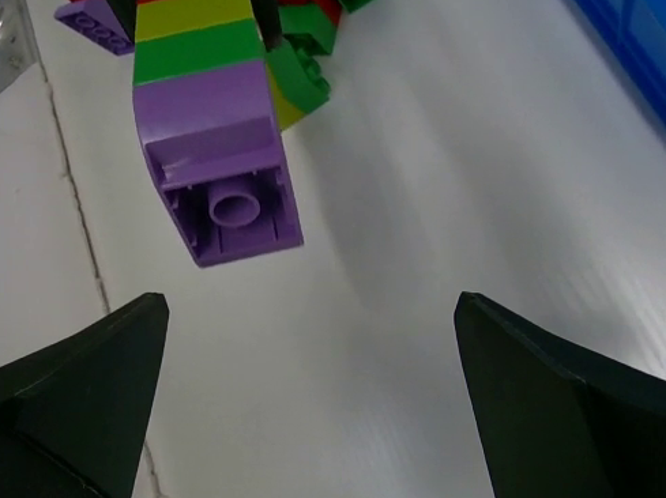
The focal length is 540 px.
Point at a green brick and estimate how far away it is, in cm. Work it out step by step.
Position in the image: (198, 51)
Endpoints: (135, 64), (259, 38)
Apparent size = sqrt((259 - 135)^2 + (64 - 38)^2) = 127 px
Actual size ≈ 3.1 cm
Depth = focal length * actual size / apparent size = 540 * 3.1 / 127 = 13.2 cm
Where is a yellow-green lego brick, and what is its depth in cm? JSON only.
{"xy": [207, 8], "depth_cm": 14.4}
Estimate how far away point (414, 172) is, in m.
0.318
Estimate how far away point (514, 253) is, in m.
0.285
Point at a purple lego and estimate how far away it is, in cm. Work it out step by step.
Position in the image: (210, 139)
Endpoints: (154, 180), (283, 151)
Apparent size = sqrt((283 - 154)^2 + (180 - 151)^2) = 132 px
Actual size ≈ 3.1 cm
Depth = focal length * actual size / apparent size = 540 * 3.1 / 132 = 12.7 cm
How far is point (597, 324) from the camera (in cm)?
26.3
